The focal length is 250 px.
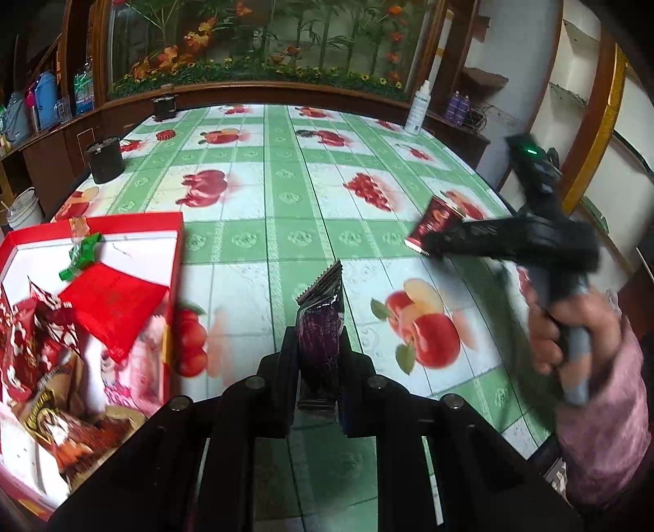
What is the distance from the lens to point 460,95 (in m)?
1.089

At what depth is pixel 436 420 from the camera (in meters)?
0.061

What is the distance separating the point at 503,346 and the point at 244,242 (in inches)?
10.89

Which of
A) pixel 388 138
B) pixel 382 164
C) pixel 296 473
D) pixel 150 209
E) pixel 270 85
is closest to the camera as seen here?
pixel 296 473

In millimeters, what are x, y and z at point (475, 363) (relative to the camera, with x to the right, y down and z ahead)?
(141, 83, 177)

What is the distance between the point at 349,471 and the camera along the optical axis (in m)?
0.115

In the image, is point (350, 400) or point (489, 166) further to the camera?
point (489, 166)

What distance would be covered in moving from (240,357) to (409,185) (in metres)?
0.350

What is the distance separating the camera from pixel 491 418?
0.466 ft

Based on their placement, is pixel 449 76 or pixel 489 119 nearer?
pixel 449 76

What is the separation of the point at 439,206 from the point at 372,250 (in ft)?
0.321

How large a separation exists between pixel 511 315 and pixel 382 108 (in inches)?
53.89

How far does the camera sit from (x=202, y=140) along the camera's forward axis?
37.7 cm

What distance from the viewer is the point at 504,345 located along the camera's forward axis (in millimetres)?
193

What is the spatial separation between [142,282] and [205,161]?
25.3cm

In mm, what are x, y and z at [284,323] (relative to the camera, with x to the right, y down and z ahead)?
(-22, 40, 179)

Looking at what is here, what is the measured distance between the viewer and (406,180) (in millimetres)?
378

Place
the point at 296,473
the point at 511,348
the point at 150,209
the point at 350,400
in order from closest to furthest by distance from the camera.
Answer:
1. the point at 350,400
2. the point at 296,473
3. the point at 511,348
4. the point at 150,209

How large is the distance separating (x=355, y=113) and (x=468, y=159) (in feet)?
4.021

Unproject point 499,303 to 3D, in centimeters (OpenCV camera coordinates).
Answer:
(21.0, 4.0, 22.9)

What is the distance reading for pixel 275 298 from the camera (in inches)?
7.56

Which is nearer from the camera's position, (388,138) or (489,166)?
(388,138)

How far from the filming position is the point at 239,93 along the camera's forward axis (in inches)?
38.76
